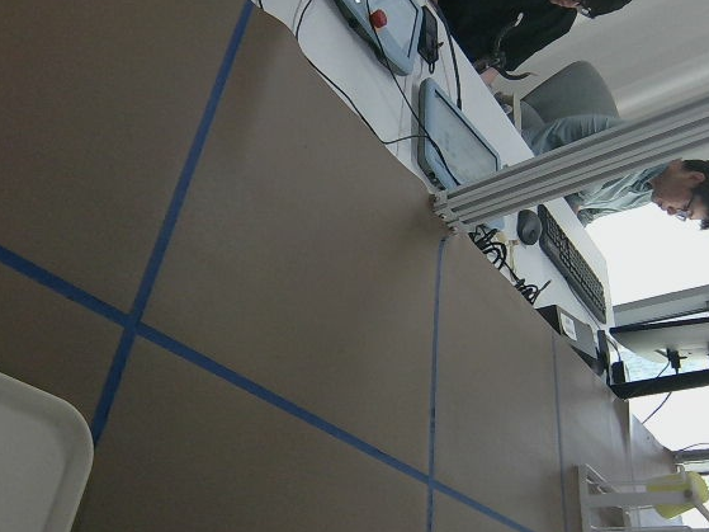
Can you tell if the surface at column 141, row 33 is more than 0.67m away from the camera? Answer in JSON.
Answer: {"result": false}
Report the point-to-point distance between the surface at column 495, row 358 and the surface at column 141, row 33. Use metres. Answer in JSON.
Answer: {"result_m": 0.649}
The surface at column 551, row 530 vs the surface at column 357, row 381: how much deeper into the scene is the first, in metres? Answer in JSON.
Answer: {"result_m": 0.270}
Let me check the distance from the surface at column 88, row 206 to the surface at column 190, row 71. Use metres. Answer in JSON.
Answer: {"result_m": 0.184}
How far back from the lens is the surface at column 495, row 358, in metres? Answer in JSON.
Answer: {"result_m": 0.894}
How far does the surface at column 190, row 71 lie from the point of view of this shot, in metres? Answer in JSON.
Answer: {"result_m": 0.539}
